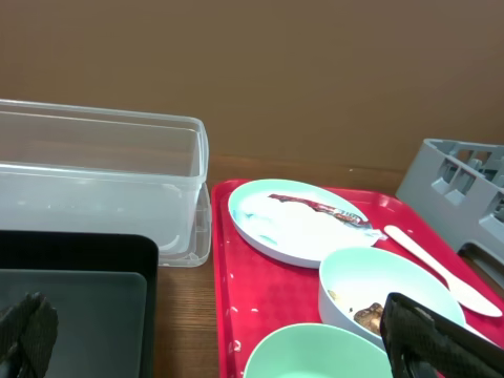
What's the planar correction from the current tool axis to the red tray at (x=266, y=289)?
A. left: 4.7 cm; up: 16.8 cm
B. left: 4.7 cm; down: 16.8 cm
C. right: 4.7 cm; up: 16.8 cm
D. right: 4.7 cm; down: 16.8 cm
D
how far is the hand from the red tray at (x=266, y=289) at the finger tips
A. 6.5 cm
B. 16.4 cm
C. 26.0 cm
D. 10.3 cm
C
